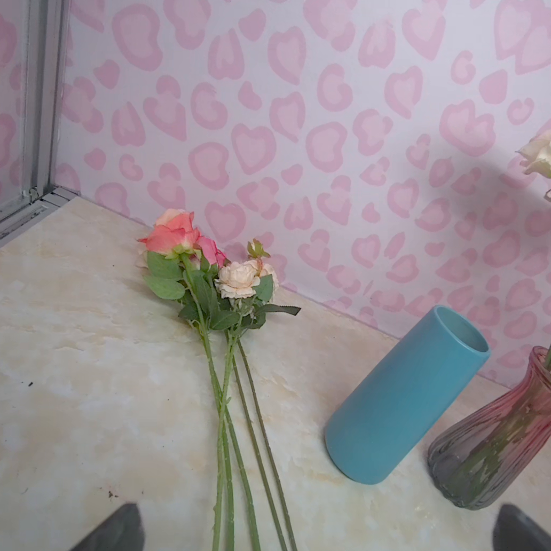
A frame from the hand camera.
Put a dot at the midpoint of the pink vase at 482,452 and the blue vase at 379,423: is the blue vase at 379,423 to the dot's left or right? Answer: left
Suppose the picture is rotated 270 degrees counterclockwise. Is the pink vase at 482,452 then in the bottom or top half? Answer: bottom
